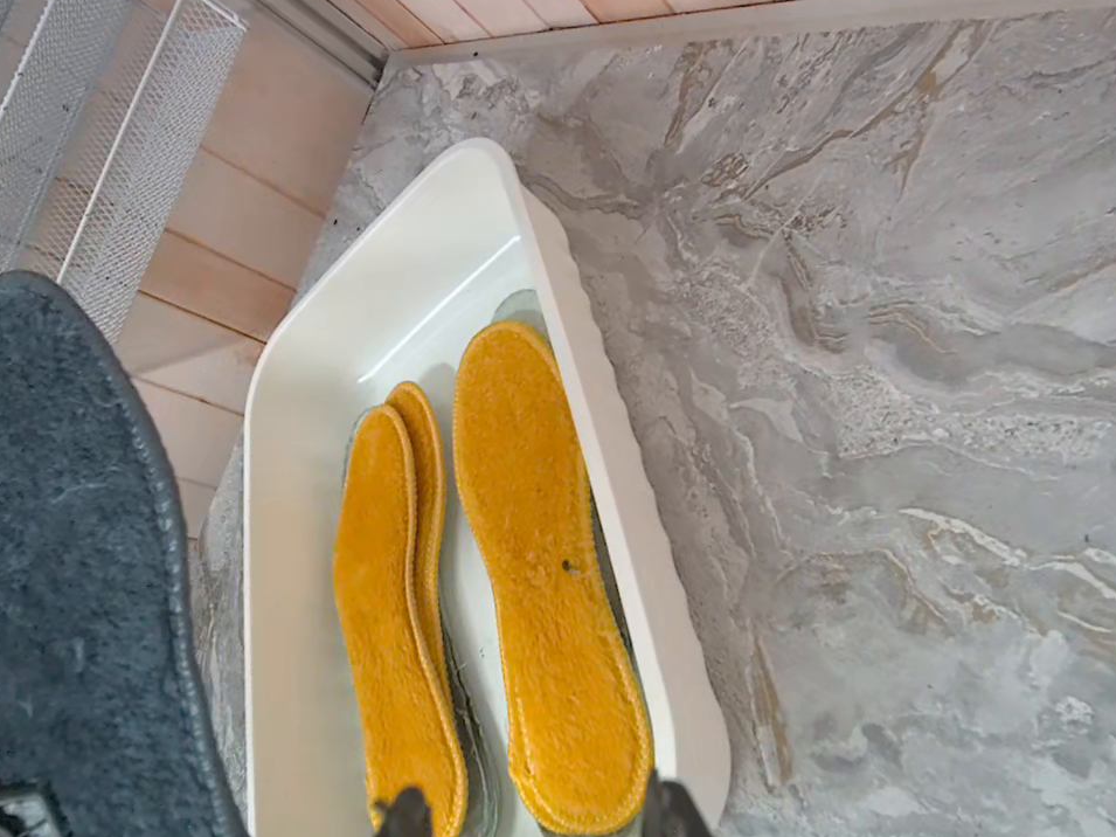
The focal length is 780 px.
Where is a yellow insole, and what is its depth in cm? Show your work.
Position in the image: (579, 731)
Endpoints: (501, 321), (595, 835)
Apparent size = sqrt((595 - 501)**2 + (835 - 321)**2) = 523 px
Physical size ~ 23.2 cm
Distance = focal length * physical size / apparent size = 780 * 23.2 / 523 = 34.6 cm
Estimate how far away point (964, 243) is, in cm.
30.4
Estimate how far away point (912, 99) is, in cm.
33.6
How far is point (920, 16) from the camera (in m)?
0.361
